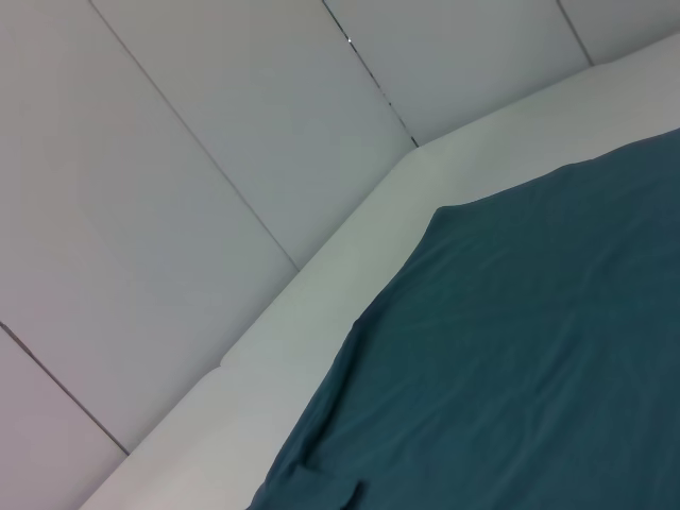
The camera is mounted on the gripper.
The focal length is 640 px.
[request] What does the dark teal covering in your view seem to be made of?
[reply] It seems to be made of soft woven fabric.
[request] Between the panelled wall at pixel (159, 159) and the table at pixel (318, 309), how far is it? I need it in millimetres. Reply in plain English.
[reply] I get 336 mm.
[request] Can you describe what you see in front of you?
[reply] I see a dark teal cloth spread over a pale, flat surface, with a few soft creases and a folded corner near the bottom. Behind it is a plain, pale wall divided by thin seams, and the whole view is tilted. I don't see any separate objects resting on the cloth.
[request] What depth does the camera see the panelled wall at pixel (159, 159) at? I need it in millimetres. Reply in plain English.
[reply] Around 950 mm.
[request] Any idea how far the spot at (271, 186) is from the spot at (359, 56)? I need it in millimetres. Reply in plain English.
[reply] approx 326 mm
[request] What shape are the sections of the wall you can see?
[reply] They look like flat rectangular panels with straight edges.
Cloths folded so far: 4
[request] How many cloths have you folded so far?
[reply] I have folded 4 cloths so far.
[request] I'm checking: the table at pixel (318, 309) further than 1900 mm from the camera? Answer yes or no.
[reply] no
